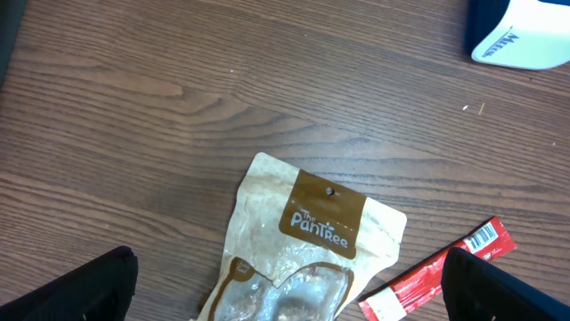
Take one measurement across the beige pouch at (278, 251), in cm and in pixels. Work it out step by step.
True size: about 13.5 cm
Endpoints: (226, 235), (368, 280)
Size in pixels = sqrt((368 - 226)^2 + (280 - 235)^2) = 149 px
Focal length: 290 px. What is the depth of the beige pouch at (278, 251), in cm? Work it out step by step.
Depth = focal length * true size / size in pixels = 290 * 13.5 / 149 = 26.3 cm
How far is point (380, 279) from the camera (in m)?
0.273
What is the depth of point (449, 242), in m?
0.280
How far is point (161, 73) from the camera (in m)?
0.284
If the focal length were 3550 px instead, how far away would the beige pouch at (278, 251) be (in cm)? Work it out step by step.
Depth = focal length * true size / size in pixels = 3550 * 13.5 / 149 = 321.6 cm
